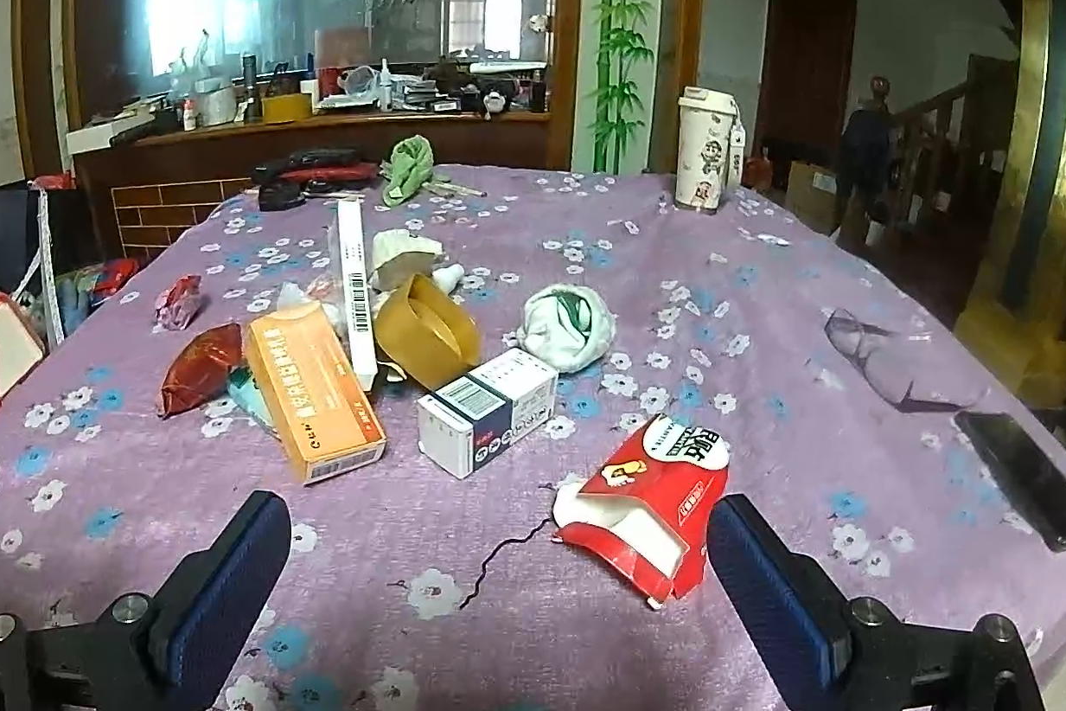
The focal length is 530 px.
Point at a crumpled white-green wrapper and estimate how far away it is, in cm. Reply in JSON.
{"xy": [567, 325], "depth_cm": 35.3}
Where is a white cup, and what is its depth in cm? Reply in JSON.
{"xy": [705, 147], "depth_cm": 69.3}
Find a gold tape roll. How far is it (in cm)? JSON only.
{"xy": [426, 334], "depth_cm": 30.7}
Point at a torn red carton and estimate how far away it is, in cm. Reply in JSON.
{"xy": [652, 502], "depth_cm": 22.1}
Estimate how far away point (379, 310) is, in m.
0.321
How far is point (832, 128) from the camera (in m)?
3.938
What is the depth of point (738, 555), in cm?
9.1
